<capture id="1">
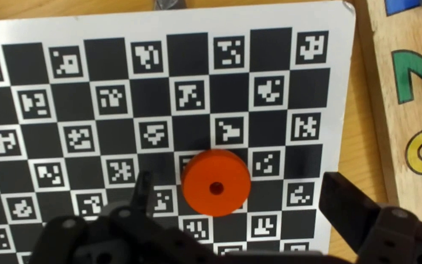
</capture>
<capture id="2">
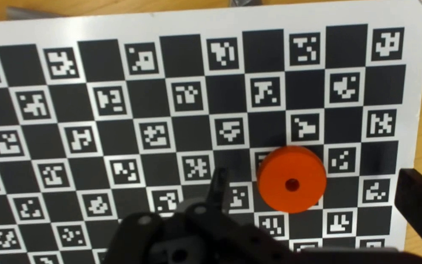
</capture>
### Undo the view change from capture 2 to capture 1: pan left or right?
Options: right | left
left

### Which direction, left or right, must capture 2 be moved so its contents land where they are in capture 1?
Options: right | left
left

